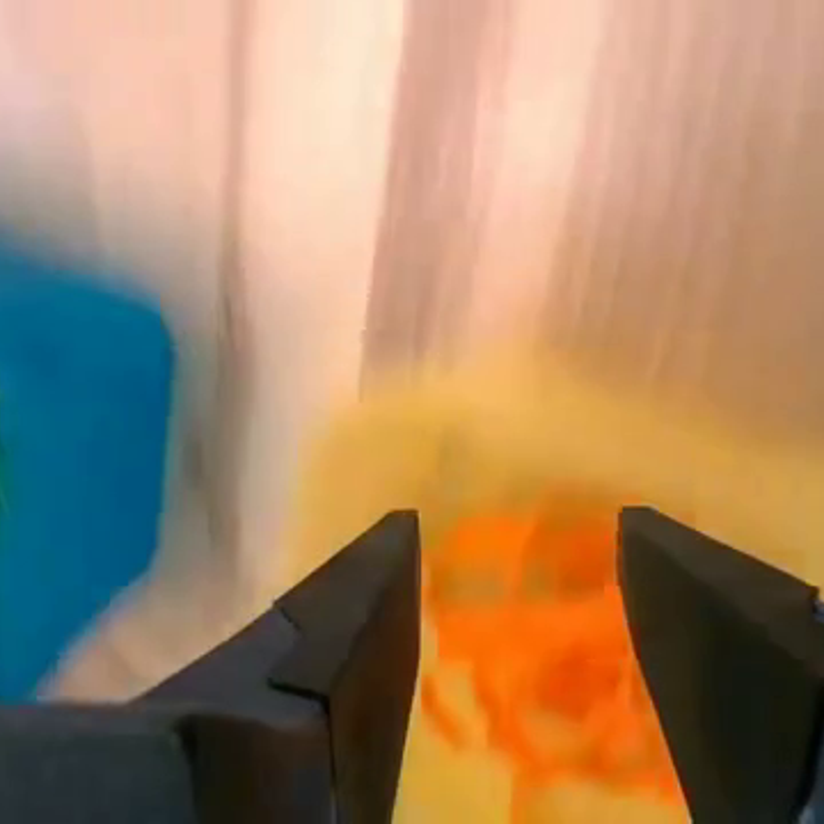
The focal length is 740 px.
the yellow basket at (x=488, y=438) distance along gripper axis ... 0.09m
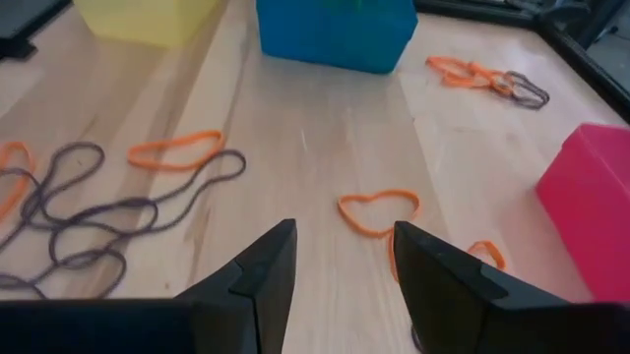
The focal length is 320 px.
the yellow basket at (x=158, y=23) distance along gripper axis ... 0.29m
